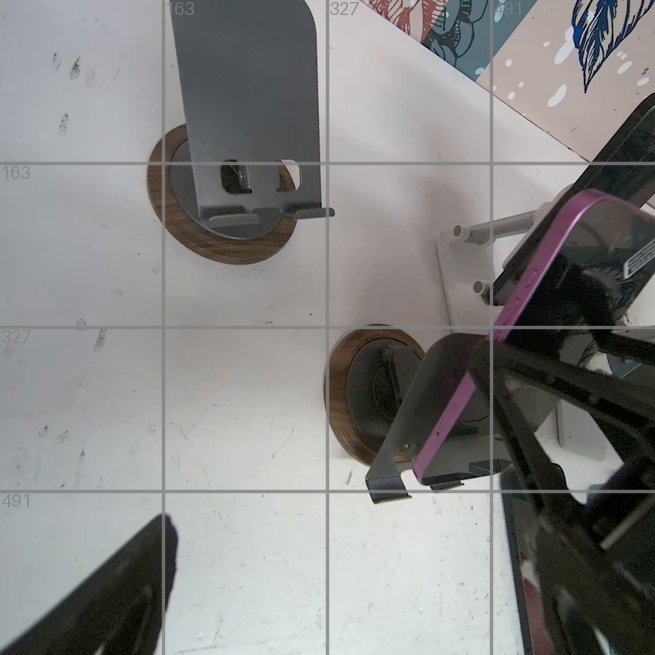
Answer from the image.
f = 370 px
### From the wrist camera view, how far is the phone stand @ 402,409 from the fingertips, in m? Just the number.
0.10

